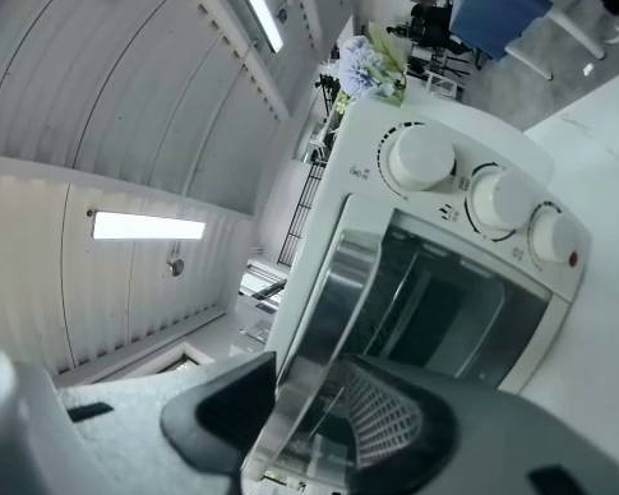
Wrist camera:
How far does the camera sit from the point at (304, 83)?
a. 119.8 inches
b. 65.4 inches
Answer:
a.
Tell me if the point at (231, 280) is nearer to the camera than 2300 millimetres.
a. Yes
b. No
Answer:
b.
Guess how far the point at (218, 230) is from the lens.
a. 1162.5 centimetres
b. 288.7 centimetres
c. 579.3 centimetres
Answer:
b.
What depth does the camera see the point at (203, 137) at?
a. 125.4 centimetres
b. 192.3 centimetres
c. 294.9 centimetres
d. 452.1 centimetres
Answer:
b.
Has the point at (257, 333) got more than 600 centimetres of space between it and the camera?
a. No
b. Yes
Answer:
a.
